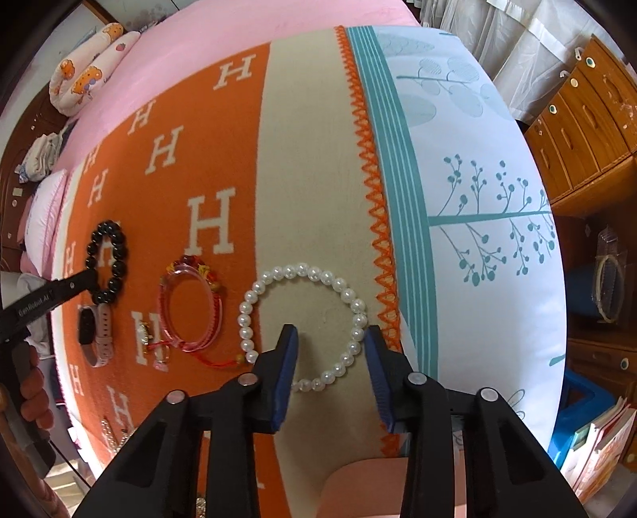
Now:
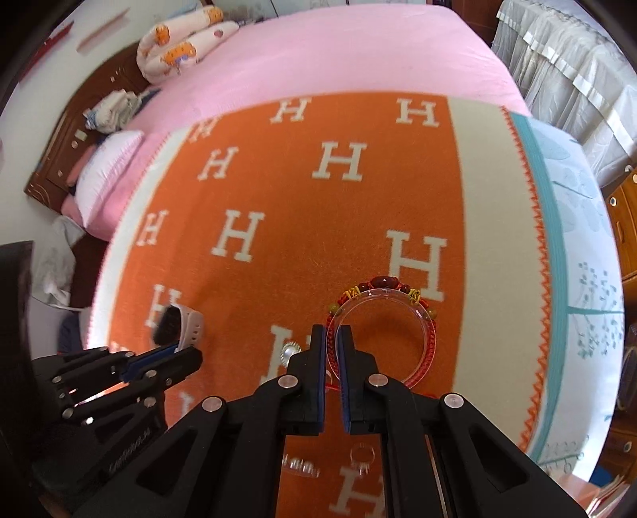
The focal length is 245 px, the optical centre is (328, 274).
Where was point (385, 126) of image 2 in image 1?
[203, 99]
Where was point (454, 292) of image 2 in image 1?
[245, 238]
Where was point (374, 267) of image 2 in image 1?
[180, 238]
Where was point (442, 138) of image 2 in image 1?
[252, 86]
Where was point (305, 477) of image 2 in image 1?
hidden
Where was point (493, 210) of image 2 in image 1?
[293, 136]
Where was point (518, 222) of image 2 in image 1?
[329, 135]
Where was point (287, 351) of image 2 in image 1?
[142, 330]
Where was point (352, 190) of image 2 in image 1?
[168, 174]
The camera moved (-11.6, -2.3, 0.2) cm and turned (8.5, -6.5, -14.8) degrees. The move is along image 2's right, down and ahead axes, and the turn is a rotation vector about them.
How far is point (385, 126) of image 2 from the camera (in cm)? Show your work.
In image 1: (203, 99)
Lens distortion: too large to triangulate
Estimated depth ≈ 20.7 cm
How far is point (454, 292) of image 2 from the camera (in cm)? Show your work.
In image 1: (245, 238)
Lens distortion: too large to triangulate
Estimated depth ≈ 15.0 cm
